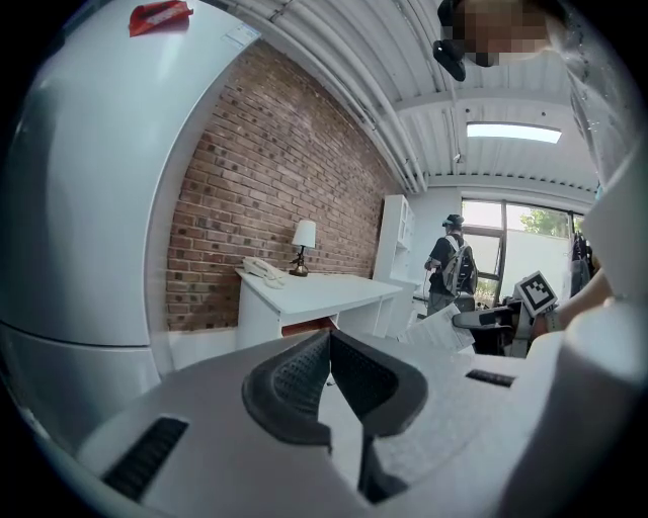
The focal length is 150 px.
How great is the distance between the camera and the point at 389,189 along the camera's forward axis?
2.23m

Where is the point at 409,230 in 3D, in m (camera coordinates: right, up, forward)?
(1.356, 0.451, 2.304)

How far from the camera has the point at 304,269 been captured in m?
1.05

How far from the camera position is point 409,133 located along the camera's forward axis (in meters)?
1.68

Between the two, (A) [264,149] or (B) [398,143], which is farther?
(B) [398,143]

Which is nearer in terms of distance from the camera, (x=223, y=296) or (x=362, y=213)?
(x=223, y=296)

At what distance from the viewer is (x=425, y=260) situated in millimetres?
2586

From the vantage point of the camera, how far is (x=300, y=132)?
964mm

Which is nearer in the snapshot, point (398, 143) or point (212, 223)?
point (212, 223)

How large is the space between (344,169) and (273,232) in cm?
97.7

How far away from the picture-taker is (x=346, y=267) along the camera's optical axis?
165.6cm

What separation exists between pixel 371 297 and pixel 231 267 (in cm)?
81.2

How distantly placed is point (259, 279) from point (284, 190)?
632mm

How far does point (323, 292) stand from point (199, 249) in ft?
2.24

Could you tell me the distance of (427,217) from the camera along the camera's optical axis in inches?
103.09

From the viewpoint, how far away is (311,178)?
3.698ft

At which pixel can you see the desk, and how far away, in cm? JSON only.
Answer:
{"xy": [314, 293], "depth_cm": 66.9}

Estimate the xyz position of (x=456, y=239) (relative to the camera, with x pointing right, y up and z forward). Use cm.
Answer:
(123.3, 17.6, 119.7)
